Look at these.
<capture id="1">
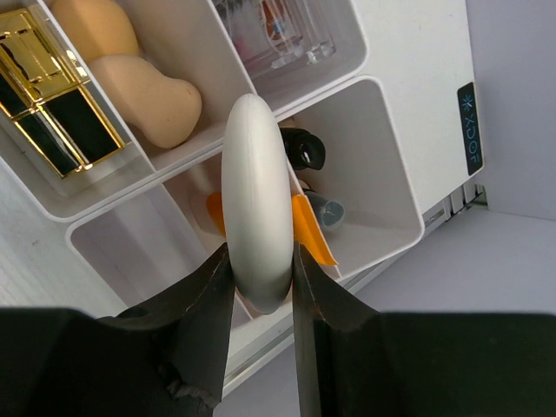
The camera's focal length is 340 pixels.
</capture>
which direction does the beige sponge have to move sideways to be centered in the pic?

right

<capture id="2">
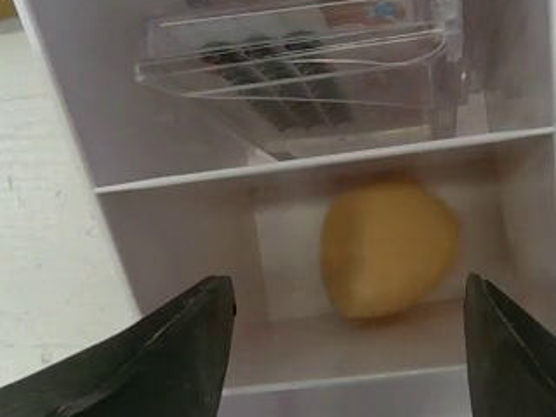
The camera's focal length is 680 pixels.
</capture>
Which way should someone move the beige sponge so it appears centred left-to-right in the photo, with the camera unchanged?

left

